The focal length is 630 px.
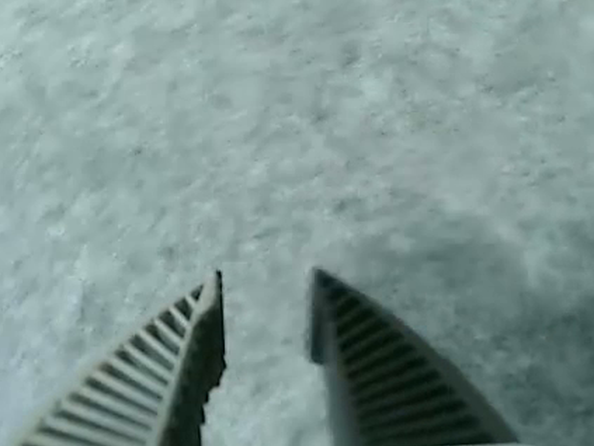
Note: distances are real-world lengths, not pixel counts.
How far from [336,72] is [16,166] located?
111 millimetres

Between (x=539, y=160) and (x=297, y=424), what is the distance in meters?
0.085

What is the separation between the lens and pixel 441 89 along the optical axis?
0.159 metres

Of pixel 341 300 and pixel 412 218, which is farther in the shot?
pixel 412 218

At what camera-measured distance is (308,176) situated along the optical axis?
16.8 centimetres

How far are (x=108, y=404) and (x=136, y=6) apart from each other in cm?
14.8

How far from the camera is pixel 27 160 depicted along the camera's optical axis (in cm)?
20.5

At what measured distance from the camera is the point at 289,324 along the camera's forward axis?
0.532 ft

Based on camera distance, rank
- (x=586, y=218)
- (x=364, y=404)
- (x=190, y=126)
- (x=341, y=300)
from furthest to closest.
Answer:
(x=190, y=126) > (x=586, y=218) > (x=341, y=300) > (x=364, y=404)

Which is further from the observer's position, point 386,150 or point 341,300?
point 386,150

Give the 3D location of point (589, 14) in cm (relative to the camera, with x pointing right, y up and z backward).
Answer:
(6.9, 5.0, -14.9)

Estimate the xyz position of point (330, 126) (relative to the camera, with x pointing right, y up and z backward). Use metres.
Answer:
(0.009, 0.026, -0.168)

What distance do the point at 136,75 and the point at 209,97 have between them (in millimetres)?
29

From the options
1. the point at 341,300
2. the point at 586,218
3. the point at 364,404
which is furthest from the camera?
the point at 586,218

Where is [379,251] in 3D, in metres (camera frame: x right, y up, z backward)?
(0.020, -0.007, -0.157)

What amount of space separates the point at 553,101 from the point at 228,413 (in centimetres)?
11.0

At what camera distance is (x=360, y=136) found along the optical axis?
165 millimetres

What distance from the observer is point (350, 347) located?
10.4 centimetres

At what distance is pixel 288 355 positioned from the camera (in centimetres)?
16.1

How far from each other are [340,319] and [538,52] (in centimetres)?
8.7

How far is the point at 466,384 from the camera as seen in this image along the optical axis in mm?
94

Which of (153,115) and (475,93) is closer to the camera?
(475,93)

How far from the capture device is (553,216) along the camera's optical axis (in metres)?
0.144
